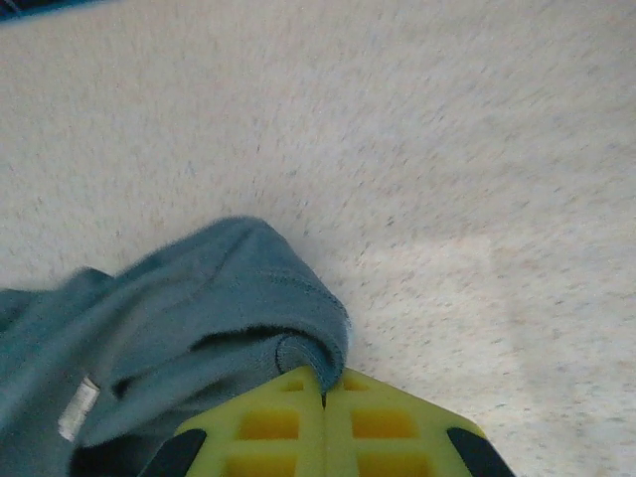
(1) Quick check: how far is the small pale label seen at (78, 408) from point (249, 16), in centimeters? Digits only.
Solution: 41.9
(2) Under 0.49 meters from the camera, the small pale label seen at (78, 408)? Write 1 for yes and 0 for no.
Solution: 1
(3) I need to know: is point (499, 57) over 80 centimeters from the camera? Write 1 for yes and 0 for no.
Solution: 0
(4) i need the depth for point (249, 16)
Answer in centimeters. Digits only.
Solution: 43.6
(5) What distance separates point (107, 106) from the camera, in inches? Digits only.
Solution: 16.9
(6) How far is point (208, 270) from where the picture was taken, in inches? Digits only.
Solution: 11.3
